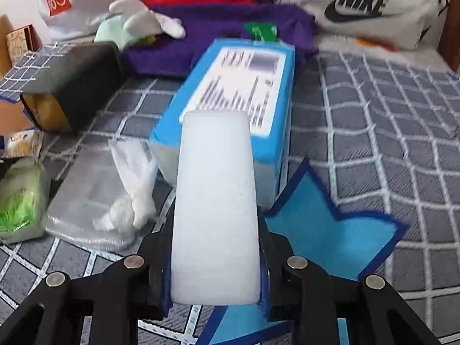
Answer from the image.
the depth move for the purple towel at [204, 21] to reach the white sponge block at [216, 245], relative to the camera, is closer
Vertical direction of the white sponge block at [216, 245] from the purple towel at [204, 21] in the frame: down
